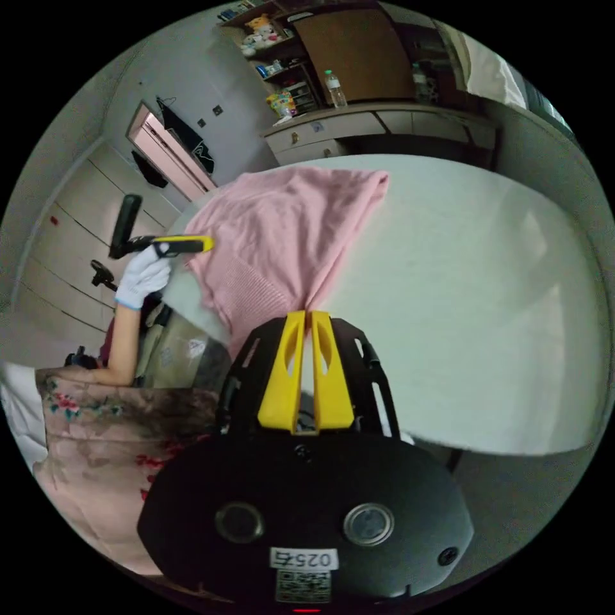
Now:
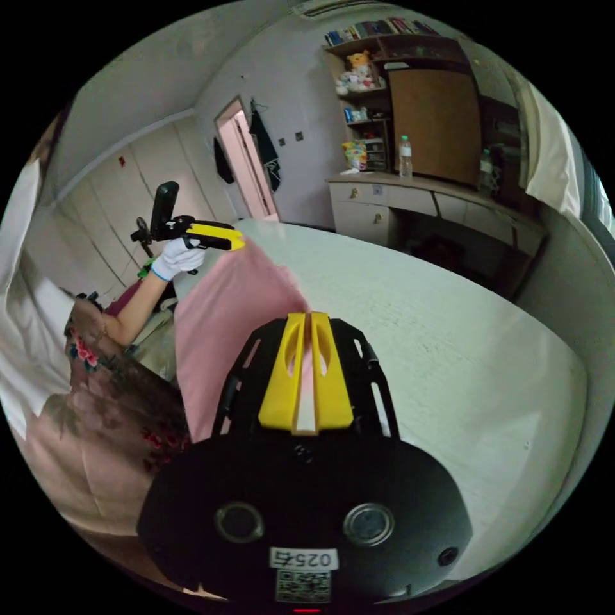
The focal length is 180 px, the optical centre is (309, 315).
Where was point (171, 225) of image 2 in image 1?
moved
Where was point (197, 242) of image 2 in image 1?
moved
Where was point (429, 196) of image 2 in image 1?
[372, 116]
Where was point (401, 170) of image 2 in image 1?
[335, 102]
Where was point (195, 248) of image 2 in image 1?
moved
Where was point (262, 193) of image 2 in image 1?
[199, 181]
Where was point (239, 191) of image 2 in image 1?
[176, 189]
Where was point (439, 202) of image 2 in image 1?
[383, 119]
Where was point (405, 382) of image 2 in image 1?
[446, 256]
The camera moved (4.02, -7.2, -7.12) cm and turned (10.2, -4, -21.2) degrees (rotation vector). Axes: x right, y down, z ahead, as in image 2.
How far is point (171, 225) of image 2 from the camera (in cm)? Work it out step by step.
In image 1: it moved, so can't triangulate
Estimated depth ~ 24.4 cm
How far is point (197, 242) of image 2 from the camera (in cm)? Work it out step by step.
In image 1: it moved, so can't triangulate
Estimated depth ~ 27.1 cm
